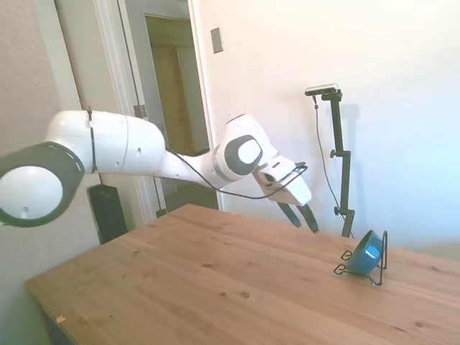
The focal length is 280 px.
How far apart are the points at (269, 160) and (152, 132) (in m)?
0.305
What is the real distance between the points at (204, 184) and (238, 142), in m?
0.151
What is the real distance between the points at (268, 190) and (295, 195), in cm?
14.3
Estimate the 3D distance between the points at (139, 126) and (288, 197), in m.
0.385
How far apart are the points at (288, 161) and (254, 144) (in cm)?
9.3
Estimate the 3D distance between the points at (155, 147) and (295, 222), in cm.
47.1
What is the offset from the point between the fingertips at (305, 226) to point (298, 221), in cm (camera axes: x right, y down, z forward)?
-1.0, -0.5, 3.9
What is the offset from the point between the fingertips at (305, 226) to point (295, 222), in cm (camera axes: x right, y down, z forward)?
-2.1, -0.3, 3.6
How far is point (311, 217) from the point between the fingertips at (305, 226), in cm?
6.3
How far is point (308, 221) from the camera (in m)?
0.709
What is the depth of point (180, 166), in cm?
66.3
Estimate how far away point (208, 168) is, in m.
0.667
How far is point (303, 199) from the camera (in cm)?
65.3
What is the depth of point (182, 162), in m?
0.670
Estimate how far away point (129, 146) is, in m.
0.478
